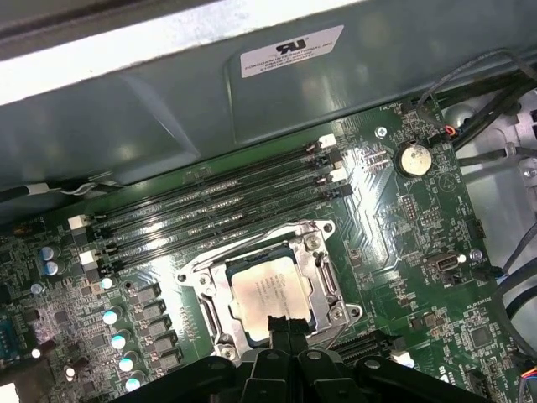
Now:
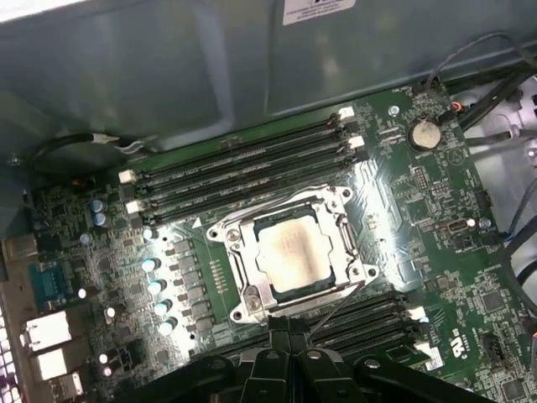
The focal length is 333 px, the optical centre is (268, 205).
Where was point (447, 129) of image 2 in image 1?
[439, 152]
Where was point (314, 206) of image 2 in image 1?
[292, 245]
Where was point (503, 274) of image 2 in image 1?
[493, 309]
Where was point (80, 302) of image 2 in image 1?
[36, 360]
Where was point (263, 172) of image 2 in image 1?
[235, 207]
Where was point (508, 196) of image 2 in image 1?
[501, 222]
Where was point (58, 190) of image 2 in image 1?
[1, 233]
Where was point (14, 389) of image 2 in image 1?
out of view
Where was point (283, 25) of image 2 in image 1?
[242, 78]
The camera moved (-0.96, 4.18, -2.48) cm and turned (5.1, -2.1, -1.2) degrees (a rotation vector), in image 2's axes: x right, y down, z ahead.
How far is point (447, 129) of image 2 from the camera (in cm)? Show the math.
Same point in image 1: (439, 152)
Lens distortion: small
With the camera's turn undone = (439, 152) rotated by (-5.1, 2.1, 1.2) degrees = (454, 185)
Parallax in y = 185 - 129 = 56 px
Pixels from centre = 185 - 205 = -20 px
Depth = (focal length * move down - pixels from centre * move ahead) / parallax = (333 * 4.18 - (-20) * (-2.48)) / 56 = (1391.94 - 49.6) / 56 = 1342.34 / 56 = 24.0 cm
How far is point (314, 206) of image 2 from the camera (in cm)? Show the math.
Same point in image 1: (292, 245)
Lens distortion: small
With the camera's turn undone = (292, 245) rotated by (-5.1, 2.1, 1.2) degrees = (304, 276)
Parallax in y = 276 - 206 = 70 px
Pixels from centre = 276 - 205 = 71 px
Depth = (focal length * move down - pixels from centre * move ahead) / parallax = (333 * 4.18 - 71 * (-2.48)) / 70 = (1391.94 - (-176.08)) / 70 = 1568.02 / 70 = 22.4 cm
